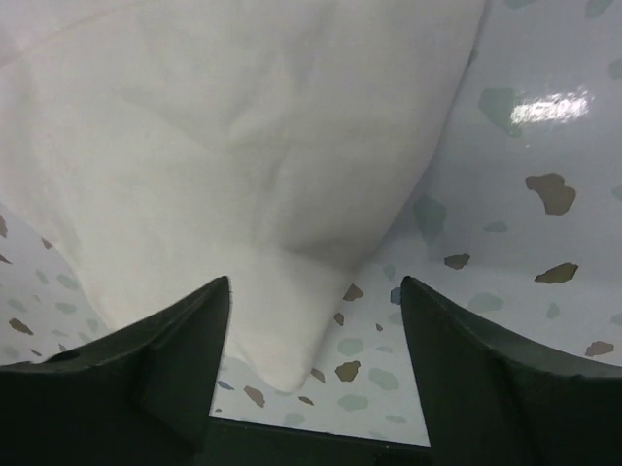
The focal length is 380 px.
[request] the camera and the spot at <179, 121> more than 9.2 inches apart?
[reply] Nope
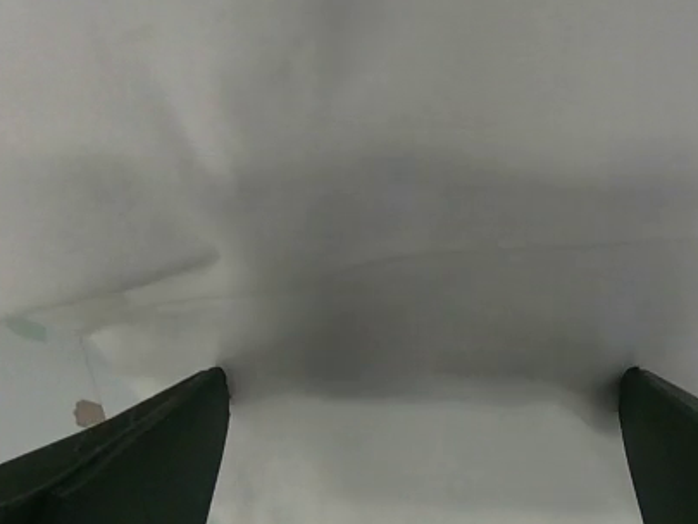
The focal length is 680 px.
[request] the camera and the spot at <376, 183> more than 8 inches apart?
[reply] Nope
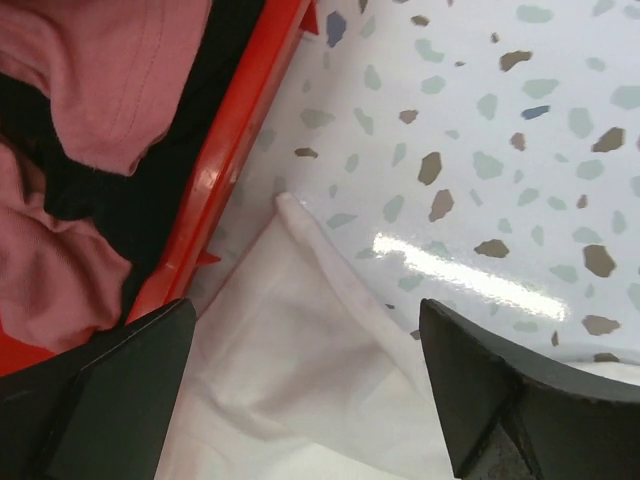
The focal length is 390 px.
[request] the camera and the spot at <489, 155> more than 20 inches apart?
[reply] Nope
